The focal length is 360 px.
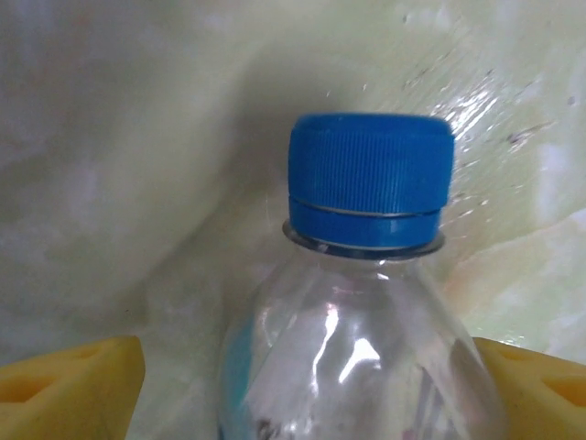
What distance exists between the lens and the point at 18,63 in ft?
0.272

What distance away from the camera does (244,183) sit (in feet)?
0.315

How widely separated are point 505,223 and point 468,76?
45 millimetres

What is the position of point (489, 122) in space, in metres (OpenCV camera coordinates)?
(0.054, -0.027, 0.098)

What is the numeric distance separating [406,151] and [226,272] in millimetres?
61

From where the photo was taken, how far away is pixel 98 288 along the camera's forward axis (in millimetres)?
100

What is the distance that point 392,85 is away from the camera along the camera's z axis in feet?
0.304

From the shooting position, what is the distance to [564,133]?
0.101 m

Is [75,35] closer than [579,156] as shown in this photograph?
Yes

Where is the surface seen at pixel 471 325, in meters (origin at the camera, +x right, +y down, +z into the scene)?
(0.058, 0.035, 0.117)

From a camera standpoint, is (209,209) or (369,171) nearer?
(369,171)

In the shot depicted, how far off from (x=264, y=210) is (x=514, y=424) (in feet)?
0.247

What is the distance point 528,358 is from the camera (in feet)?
0.260

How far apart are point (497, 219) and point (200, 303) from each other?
9.1 cm

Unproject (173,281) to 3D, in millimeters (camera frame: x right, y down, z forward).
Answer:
(-34, 18, 102)

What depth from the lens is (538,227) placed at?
0.359 feet

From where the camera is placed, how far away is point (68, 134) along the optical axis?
8.8 centimetres

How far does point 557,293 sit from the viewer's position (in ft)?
0.384

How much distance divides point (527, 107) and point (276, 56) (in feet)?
0.230
